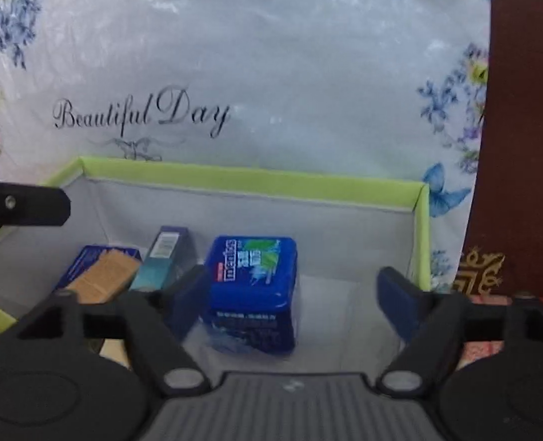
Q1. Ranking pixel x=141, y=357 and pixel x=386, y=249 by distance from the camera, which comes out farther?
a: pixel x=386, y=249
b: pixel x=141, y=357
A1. a

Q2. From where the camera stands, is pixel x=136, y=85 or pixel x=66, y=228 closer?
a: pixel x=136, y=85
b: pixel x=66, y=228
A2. a

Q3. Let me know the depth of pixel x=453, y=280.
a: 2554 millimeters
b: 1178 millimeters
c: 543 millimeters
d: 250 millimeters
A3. d

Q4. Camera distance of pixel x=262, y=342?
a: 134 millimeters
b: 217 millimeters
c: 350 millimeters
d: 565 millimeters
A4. b

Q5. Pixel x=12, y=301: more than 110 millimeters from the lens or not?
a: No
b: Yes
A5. b

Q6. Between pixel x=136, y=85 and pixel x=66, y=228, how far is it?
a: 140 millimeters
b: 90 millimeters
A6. a

